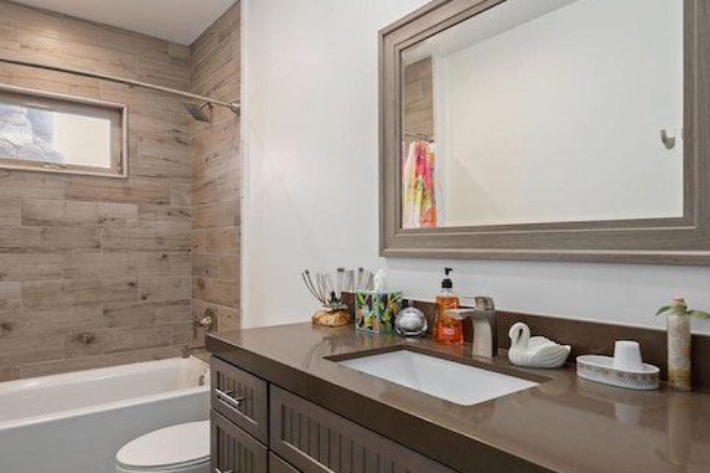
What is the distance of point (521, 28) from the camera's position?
1.41 metres

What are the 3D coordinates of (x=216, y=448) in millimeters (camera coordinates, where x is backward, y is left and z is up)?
(-1449, 435, -664)

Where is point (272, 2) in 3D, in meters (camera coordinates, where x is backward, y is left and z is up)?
(-2.53, 0.43, 1.20)

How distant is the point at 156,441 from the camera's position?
74.1 inches

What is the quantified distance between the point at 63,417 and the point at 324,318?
1.35 m

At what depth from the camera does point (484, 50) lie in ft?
4.93

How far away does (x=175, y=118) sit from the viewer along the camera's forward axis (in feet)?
10.9

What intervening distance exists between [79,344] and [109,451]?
0.96 m

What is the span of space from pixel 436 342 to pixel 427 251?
0.30m

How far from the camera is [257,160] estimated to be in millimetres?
2642

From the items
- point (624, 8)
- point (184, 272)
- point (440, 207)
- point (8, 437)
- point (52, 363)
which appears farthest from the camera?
point (184, 272)

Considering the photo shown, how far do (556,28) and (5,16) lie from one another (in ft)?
9.81

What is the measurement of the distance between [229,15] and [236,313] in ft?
5.87

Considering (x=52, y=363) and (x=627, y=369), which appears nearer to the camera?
(x=627, y=369)

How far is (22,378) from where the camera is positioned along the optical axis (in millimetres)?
2667

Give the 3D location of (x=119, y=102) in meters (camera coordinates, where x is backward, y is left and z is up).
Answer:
(-3.07, 1.52, 0.86)

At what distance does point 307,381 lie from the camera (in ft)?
3.45

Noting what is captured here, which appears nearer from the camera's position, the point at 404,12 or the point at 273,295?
the point at 404,12

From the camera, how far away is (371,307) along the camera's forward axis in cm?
163

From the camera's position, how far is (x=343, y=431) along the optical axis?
0.95 metres

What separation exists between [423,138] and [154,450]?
155 centimetres

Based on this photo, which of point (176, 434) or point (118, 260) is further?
point (118, 260)

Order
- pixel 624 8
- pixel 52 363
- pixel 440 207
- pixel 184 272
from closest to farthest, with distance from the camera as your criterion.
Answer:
pixel 624 8 < pixel 440 207 < pixel 52 363 < pixel 184 272
